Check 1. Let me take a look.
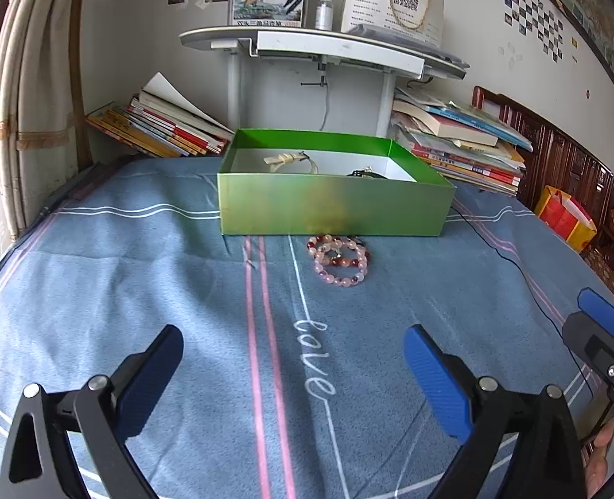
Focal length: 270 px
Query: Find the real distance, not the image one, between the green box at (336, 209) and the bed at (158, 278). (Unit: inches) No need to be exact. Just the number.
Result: 8
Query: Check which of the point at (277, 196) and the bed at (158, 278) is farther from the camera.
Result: point at (277, 196)
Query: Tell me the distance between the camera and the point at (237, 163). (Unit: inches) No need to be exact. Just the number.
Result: 15
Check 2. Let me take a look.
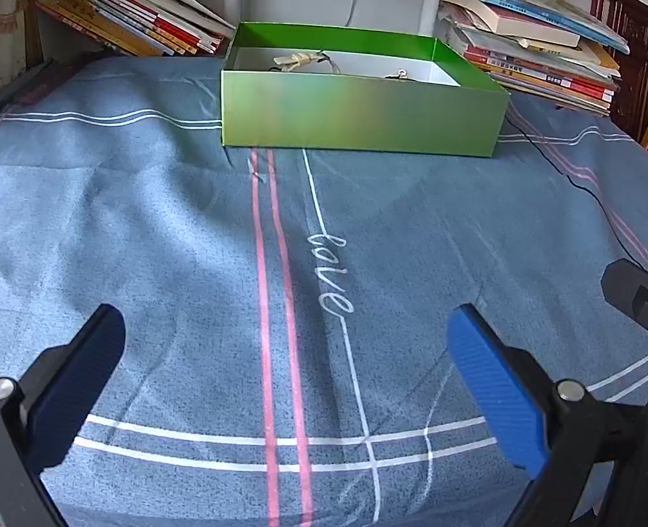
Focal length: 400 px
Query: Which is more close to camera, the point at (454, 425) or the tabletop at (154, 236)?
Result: point at (454, 425)
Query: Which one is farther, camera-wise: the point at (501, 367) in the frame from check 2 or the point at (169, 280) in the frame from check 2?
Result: point at (169, 280) in the frame from check 2
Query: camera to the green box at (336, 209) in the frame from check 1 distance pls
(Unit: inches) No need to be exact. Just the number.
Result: 11
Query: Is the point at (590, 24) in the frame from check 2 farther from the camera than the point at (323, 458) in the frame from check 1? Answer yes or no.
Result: yes
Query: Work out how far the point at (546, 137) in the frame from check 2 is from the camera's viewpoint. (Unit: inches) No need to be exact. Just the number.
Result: 18
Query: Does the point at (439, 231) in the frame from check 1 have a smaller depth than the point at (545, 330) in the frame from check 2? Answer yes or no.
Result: no
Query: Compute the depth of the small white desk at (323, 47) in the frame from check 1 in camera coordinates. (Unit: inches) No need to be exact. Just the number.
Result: 11
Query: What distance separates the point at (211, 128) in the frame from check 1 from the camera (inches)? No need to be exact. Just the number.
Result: 18
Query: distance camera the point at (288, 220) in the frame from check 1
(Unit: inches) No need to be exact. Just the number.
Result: 11
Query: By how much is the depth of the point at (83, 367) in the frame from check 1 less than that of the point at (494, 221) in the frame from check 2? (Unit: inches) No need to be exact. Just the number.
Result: 7
